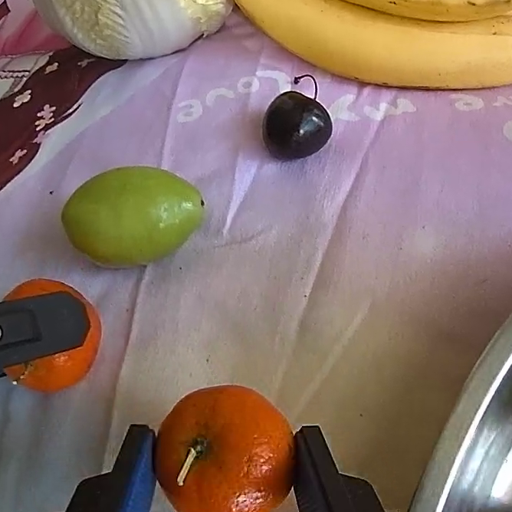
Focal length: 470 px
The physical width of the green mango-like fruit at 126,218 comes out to 50 mm.
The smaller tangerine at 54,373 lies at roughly 153 mm from the camera.
